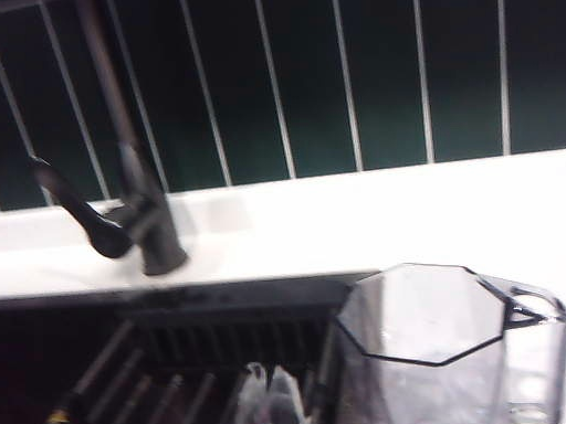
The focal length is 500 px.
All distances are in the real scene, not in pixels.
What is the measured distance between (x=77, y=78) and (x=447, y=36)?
0.399 meters

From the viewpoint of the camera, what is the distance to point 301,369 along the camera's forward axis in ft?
1.501

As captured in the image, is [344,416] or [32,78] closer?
[344,416]

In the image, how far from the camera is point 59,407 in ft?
1.273

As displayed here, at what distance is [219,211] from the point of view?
0.591 m

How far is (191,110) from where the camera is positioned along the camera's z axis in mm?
560

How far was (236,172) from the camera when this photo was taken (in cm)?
58.1

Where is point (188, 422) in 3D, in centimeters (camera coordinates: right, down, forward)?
(-7.9, 17.6, 43.7)

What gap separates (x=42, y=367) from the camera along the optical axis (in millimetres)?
554

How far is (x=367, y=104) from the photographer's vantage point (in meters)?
0.517

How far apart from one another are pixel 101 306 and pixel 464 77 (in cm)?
42.3

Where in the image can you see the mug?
[442, 370]

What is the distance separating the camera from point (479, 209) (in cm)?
52.8

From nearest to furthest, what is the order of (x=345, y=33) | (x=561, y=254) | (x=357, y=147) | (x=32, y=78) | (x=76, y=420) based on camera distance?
(x=76, y=420), (x=561, y=254), (x=345, y=33), (x=357, y=147), (x=32, y=78)

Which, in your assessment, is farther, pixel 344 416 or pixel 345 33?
pixel 345 33

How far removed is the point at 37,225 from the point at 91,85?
0.199 meters

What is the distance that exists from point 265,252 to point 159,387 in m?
0.164

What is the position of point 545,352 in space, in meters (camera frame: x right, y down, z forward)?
(0.174, 0.093, 0.329)
